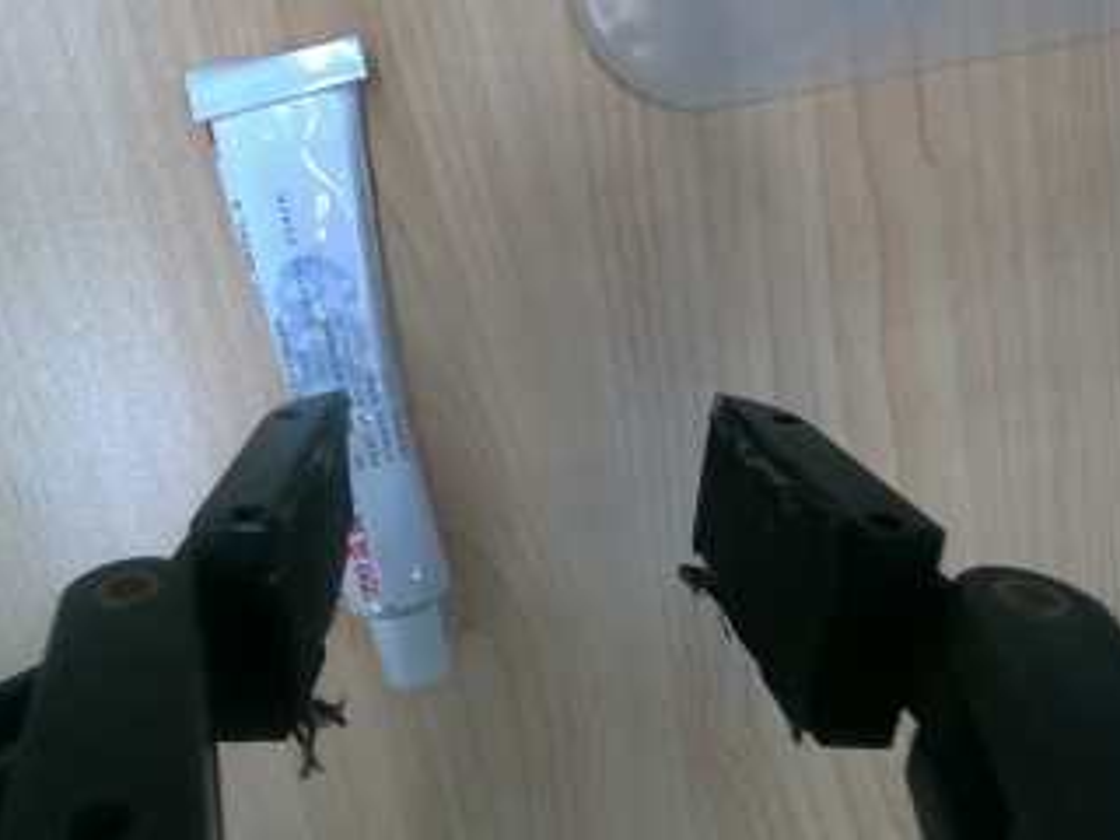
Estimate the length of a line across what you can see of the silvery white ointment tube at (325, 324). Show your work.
Physical size: about 12.6 cm
Endpoints: (272, 57), (399, 688)
Apparent size = sqrt((399 - 272)^2 + (688 - 57)^2) = 644 px
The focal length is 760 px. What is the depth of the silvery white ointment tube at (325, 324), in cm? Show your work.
Depth = focal length * physical size / apparent size = 760 * 12.6 / 644 = 14.9 cm
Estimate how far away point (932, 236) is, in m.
0.18
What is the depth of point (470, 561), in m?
0.17
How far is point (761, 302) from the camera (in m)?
0.17
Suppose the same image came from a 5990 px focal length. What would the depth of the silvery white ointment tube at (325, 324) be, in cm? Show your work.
Depth = focal length * physical size / apparent size = 5990 * 12.6 / 644 = 117.2 cm
